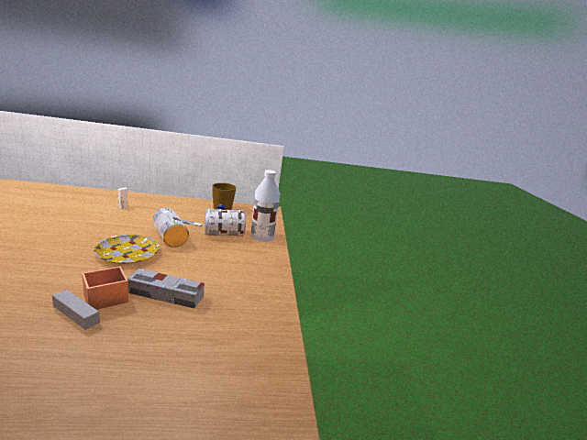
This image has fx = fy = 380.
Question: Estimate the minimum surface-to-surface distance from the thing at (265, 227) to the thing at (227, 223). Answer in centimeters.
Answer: 2.2

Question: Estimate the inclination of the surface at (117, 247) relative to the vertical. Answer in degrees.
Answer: 89

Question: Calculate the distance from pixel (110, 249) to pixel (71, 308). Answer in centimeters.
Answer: 26.6

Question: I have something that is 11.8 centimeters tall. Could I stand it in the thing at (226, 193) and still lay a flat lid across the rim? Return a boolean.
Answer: false

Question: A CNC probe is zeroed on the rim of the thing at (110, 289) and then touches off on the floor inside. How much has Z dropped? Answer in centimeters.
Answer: 4.8

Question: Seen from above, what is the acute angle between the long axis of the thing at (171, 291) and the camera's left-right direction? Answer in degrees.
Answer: 10

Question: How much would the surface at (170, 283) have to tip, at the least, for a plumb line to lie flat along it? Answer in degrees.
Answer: 89

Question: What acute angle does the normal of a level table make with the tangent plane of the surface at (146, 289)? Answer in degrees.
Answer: 1

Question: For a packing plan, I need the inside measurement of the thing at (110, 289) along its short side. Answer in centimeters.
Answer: 5.3

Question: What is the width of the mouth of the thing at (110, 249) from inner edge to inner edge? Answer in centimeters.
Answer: 13.9

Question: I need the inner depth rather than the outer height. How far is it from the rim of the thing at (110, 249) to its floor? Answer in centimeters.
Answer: 1.2

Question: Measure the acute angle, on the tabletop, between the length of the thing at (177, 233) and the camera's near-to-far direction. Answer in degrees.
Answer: 35

